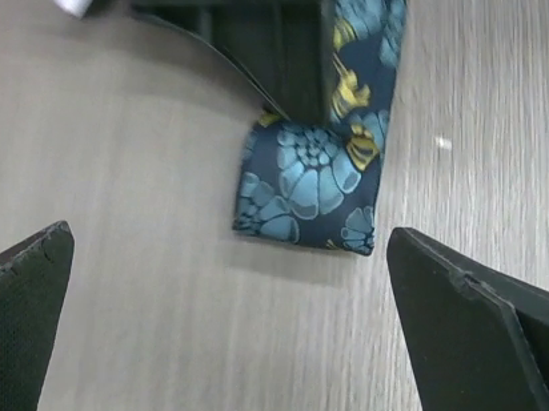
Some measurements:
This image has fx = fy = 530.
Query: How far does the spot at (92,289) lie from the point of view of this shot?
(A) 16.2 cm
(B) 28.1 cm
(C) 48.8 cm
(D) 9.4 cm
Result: (B) 28.1 cm
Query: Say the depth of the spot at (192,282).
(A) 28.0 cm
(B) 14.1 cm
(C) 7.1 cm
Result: (A) 28.0 cm
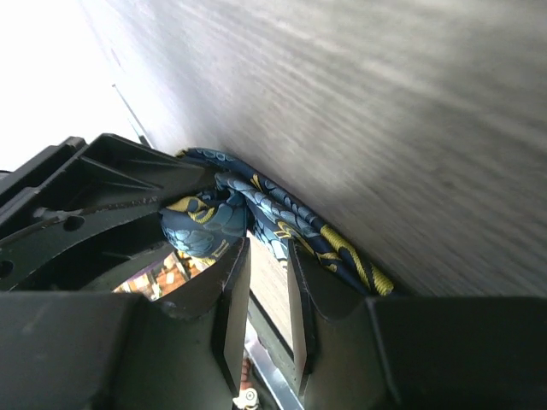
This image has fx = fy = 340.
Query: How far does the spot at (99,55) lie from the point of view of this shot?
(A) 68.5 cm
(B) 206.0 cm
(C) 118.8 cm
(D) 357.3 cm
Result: (A) 68.5 cm
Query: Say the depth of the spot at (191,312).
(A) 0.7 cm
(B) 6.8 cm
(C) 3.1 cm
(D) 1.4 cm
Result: (B) 6.8 cm
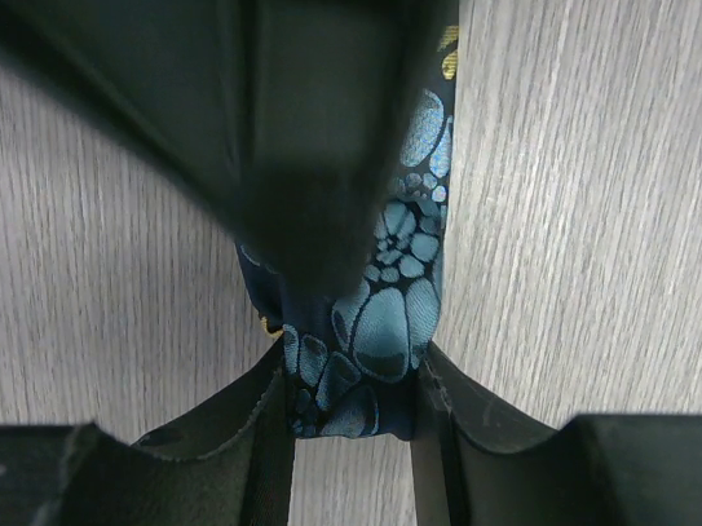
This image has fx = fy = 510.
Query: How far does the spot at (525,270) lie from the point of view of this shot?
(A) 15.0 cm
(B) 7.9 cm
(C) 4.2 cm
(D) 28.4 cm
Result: (A) 15.0 cm
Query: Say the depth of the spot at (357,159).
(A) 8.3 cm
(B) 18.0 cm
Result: (A) 8.3 cm
